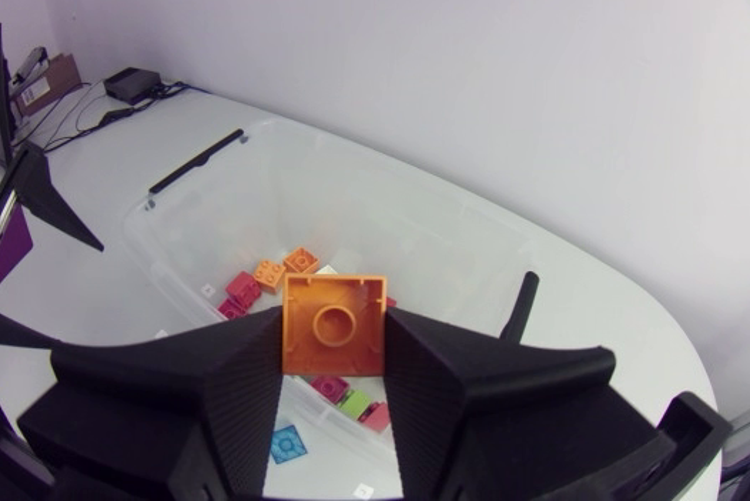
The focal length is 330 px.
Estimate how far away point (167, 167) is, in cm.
54.5
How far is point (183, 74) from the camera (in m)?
0.781
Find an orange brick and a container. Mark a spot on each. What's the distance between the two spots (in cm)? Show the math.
Orange brick: pixel (332, 323), depth ≈ 10.0 cm
Container: pixel (365, 167), depth ≈ 27.4 cm
Gap across the image ≈ 8.6 cm
Depth gap = 27.4 - 10.0 = 17.4 cm
Distance = √(gap across the image² + depth gap²) = √(8.6² + 17.4²) = 19.4 cm
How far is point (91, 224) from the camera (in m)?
0.448
